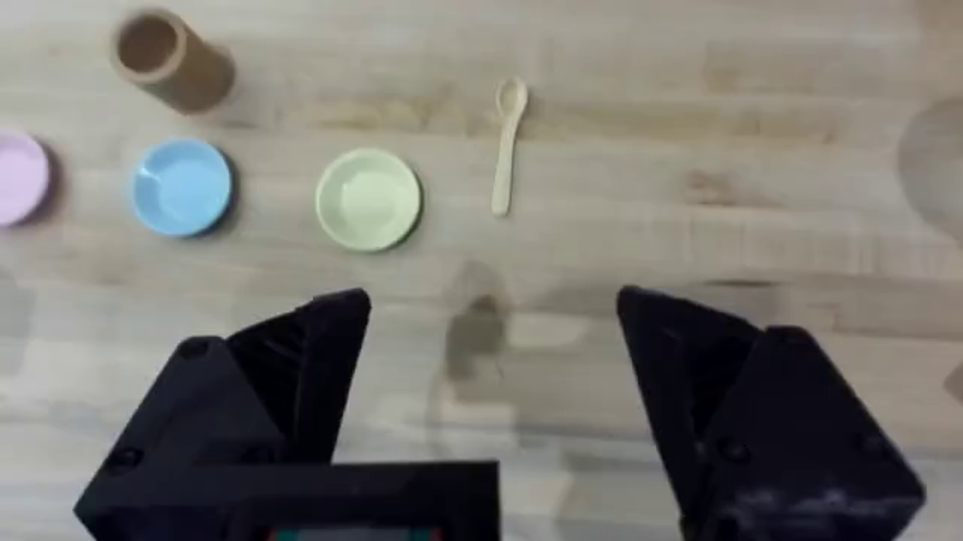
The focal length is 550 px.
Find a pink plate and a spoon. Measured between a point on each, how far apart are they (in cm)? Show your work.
Pink plate: at (24, 167), depth ~ 43.7 cm
Spoon: at (513, 90), depth ~ 43.0 cm
Offset across the image ~ 39.3 cm
Depth offset = 43.7 - 43.0 = 0.7 cm
Distance = sqrt(offset across the image**2 + depth offset**2) = sqrt(39.3**2 + 0.7**2) = 39.3 cm
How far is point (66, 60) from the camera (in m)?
0.453
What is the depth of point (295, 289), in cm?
42.2
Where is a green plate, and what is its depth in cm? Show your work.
Position in the image: (369, 188)
Edge pixels: (316, 200), (420, 200)
Apparent span = 420 - 316 = 104 px
Real span ~ 8.0 cm
Distance = focal length * real span / apparent span = 550 * 8.0 / 104 = 42.3 cm
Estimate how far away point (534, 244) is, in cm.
41.7
